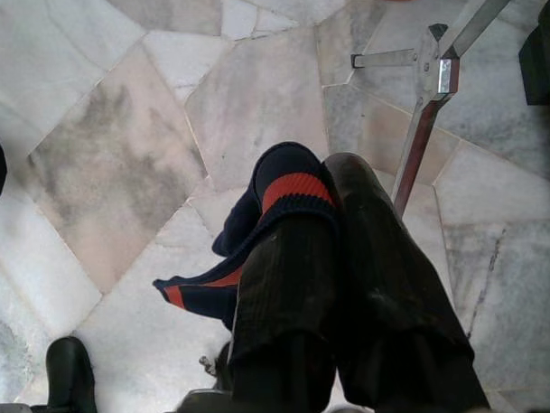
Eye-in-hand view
Query: Give me the depth of pixel x=489, y=164.
(A) 706 mm
(B) 393 mm
(C) 1266 mm
Result: A
Query: Where along the depth axis is pixel x=210, y=380, counting from the camera?
(A) 630 mm
(B) 449 mm
Result: A
Query: How much distance separates the camera from pixel x=428, y=75?
(A) 198 mm
(B) 391 mm
Result: B
